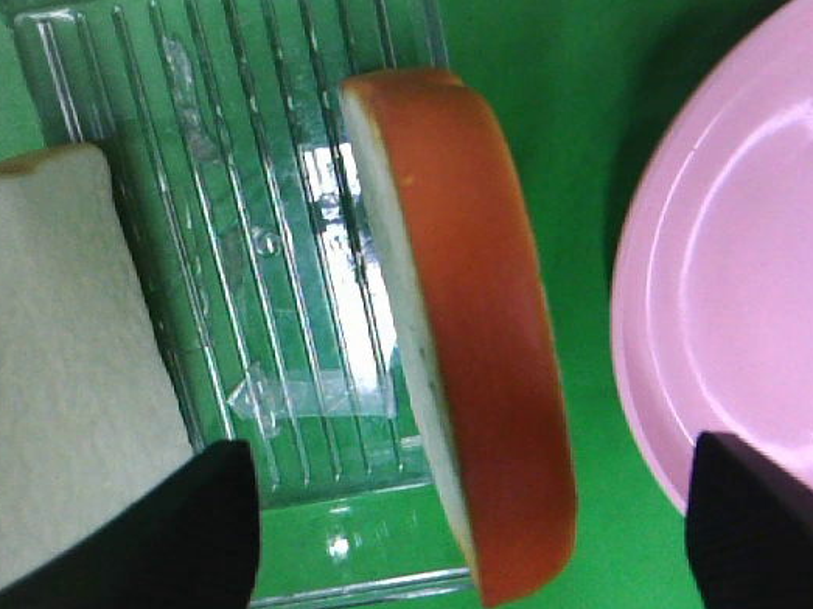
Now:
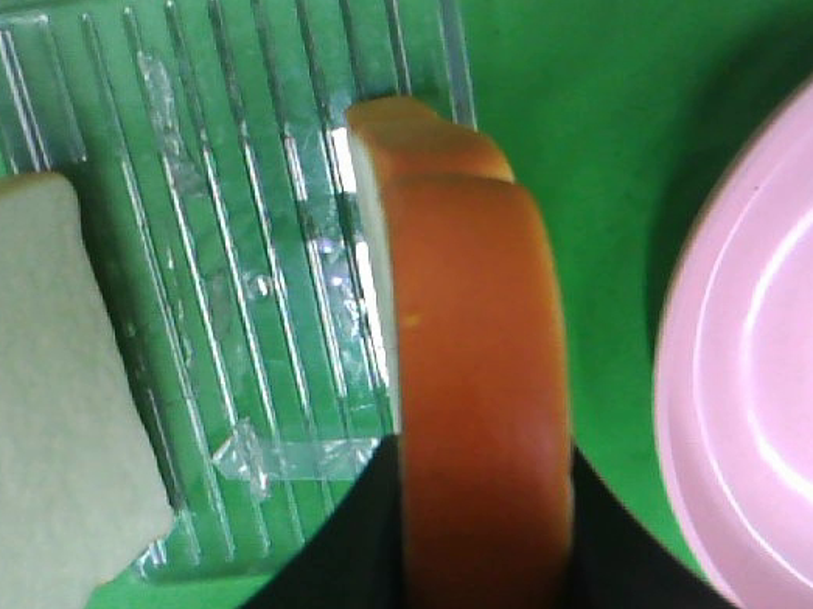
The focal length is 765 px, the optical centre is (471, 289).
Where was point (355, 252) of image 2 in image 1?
[351, 209]
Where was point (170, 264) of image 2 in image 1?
[189, 225]
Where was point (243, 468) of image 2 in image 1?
[255, 407]
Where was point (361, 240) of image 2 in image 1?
[356, 193]
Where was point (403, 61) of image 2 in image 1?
[389, 42]
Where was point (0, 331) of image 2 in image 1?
[53, 270]
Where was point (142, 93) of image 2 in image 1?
[165, 75]
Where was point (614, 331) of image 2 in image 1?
[579, 278]
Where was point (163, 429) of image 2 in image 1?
[184, 375]
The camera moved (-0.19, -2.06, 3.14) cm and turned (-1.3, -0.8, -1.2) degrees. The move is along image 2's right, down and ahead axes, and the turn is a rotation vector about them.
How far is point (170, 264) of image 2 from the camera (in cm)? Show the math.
Same point in image 1: (189, 225)
Lens distortion: small
Without the rotation = (189, 225) rotated by (1.3, 0.8, 1.2) degrees = (202, 202)
Parallax in y = 202 - 264 = -62 px
Pixels from centre = 202 - 289 = -87 px
Depth = (focal length * move down - pixels from centre * move ahead) / parallax = (765 * (-2.06) - (-87) * 3.14) / (-62) = (-1575.9 - (-273.18)) / (-62) = -1302.72 / (-62) = 21.0 cm
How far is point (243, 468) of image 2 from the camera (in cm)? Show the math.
Same point in image 1: (255, 407)
Lens distortion: small
Without the rotation = (255, 407) rotated by (1.3, 0.8, 1.2) degrees = (265, 384)
Parallax in y = 384 - 468 = -84 px
Pixels from centre = 384 - 289 = 95 px
Depth = (focal length * move down - pixels from centre * move ahead) / parallax = (765 * (-2.06) - 95 * 3.14) / (-84) = (-1575.9 - 298.3) / (-84) = -1874.2 / (-84) = 22.3 cm
